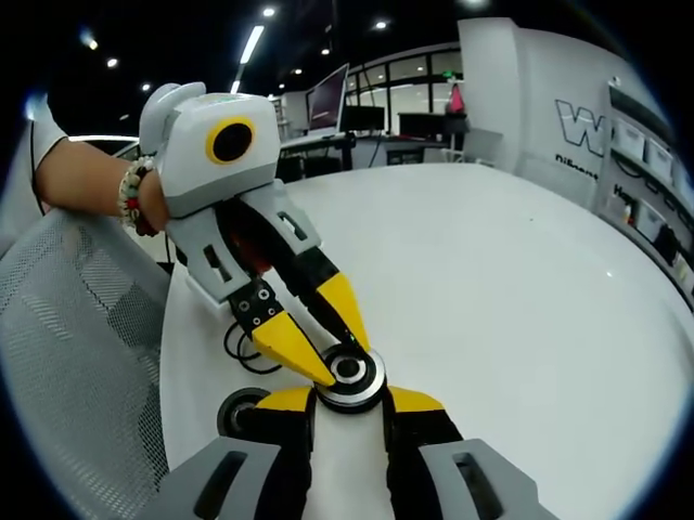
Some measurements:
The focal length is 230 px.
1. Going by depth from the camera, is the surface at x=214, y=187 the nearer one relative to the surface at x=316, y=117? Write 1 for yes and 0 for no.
1
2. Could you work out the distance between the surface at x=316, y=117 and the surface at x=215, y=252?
843 millimetres.
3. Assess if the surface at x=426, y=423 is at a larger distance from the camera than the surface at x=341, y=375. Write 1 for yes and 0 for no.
0
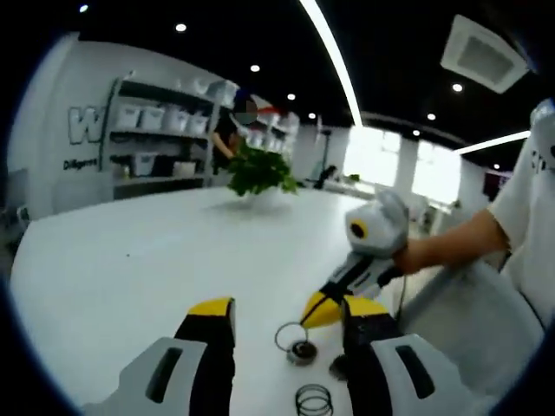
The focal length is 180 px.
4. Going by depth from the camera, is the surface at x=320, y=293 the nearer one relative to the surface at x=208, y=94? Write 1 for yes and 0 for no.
1
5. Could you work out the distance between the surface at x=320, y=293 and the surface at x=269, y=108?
4207 millimetres.
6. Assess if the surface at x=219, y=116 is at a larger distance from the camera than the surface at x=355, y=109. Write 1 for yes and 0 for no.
0
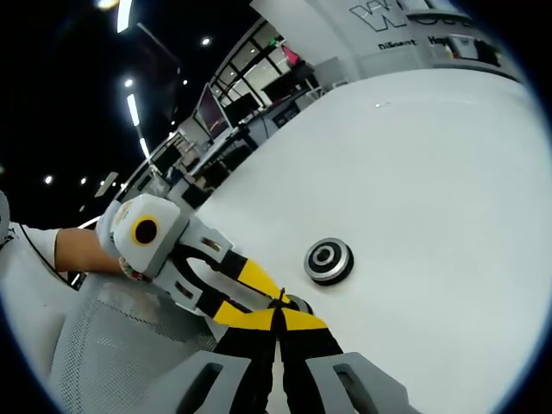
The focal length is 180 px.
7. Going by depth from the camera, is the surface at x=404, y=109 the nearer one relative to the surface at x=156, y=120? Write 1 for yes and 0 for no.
1
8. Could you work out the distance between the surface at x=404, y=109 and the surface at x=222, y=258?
452 millimetres.
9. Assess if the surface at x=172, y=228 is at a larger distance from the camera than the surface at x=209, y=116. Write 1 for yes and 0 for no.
0
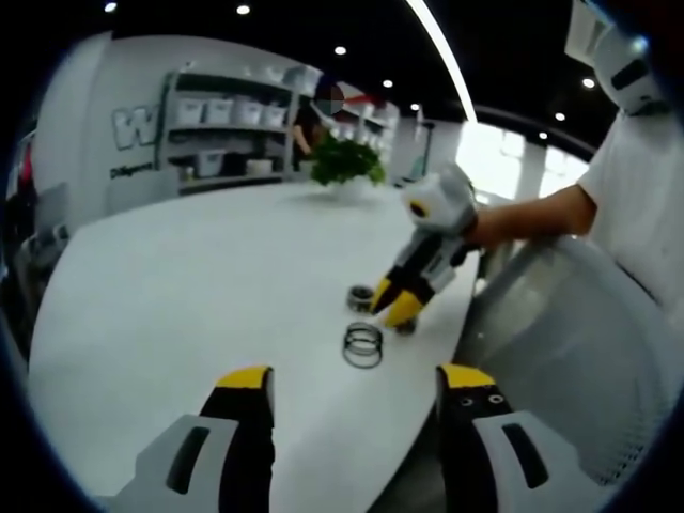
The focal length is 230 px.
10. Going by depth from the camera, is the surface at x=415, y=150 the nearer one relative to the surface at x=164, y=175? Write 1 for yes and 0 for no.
0
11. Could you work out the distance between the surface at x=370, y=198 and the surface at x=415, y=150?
4308 millimetres.
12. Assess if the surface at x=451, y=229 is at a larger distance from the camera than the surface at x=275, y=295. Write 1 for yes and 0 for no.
0
